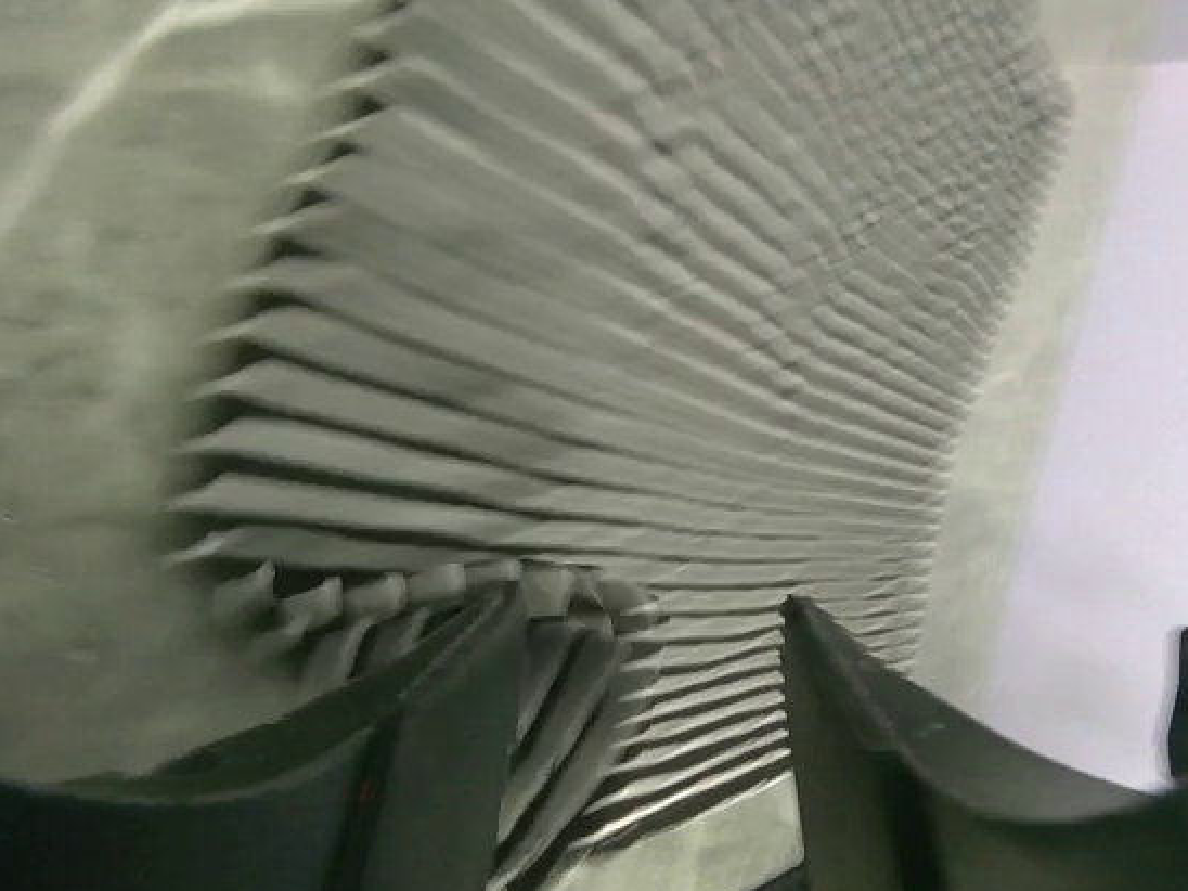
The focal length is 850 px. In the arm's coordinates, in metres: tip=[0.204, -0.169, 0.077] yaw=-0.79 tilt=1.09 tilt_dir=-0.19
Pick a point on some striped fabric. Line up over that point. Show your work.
Striped fabric: at (618, 302)
Spot straight below the gripper: (408, 532)
Gap right in the image ≈ 0.071 m
Gap up in the image ≈ 0.041 m
Image right, in the arm's axes = (cos(yaw), sin(yaw)) = (cos(-0.79), sin(-0.79)) = (0.704, -0.710)
Image up, in the arm's axes = (-sin(yaw), cos(yaw)) = (0.710, 0.704)
Move = gap right * image right + gap up * image up = 0.071 * (0.704, -0.710) + 0.041 * (0.710, 0.704) = (0.079, -0.022) m
Goal = tip + move = (0.204, -0.169) + (0.079, -0.022) = (0.283, -0.191) m
Length of the move = sqrt(0.079^2 + (-0.022)^2) = 0.082 m
Lined up before the move (within 0.02 m)? 0.082 >= 0.02, so no
